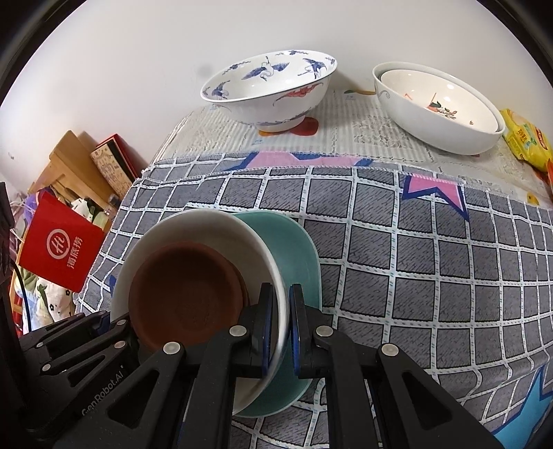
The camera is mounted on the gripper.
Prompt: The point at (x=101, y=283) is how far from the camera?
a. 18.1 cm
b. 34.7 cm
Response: a.

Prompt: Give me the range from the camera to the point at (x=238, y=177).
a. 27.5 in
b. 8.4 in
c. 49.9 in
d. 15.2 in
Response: b.

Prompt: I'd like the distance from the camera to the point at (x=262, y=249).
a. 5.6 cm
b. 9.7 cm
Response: b.

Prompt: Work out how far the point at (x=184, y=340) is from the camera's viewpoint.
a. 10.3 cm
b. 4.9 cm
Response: a.

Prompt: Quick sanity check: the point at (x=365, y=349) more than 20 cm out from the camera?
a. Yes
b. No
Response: b.

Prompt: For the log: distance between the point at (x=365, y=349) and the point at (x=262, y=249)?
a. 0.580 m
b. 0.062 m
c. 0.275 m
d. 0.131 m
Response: b.

